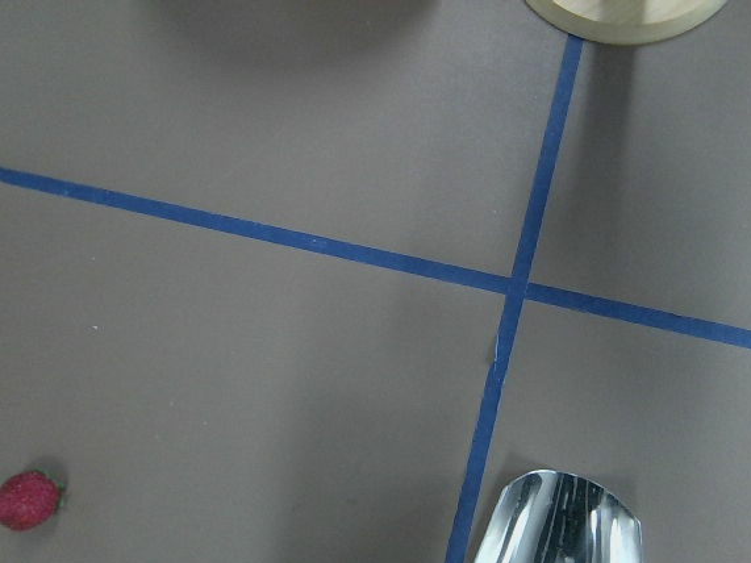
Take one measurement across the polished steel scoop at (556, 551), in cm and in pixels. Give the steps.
True span ~ 8.2 cm
Opposite edges: (479, 551), (641, 551)
Span in the image = 641 - 479 = 162 px
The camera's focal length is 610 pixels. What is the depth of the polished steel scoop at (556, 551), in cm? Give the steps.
Distance from the camera = focal length * true span / span in the image = 610 * 8.2 / 162 = 30.9 cm
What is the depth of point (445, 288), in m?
0.350
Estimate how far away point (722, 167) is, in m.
0.345
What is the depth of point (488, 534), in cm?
31.6
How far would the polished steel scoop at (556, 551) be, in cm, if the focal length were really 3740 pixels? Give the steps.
Distance from the camera = focal length * true span / span in the image = 3740 * 8.2 / 162 = 189.3 cm
